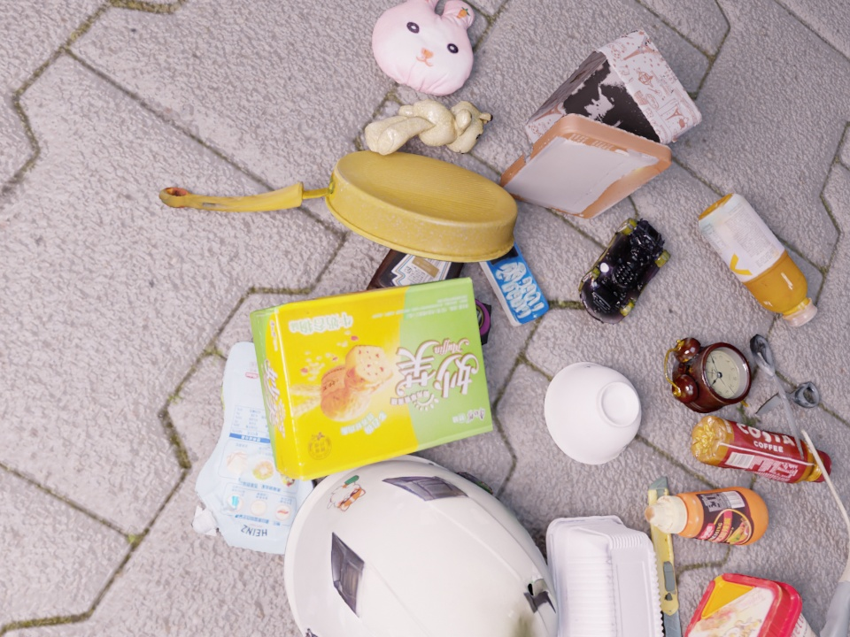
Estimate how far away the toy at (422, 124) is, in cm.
89.1
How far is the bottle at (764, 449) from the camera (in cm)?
97.4
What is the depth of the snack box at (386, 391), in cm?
77.4
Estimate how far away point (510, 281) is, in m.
0.913
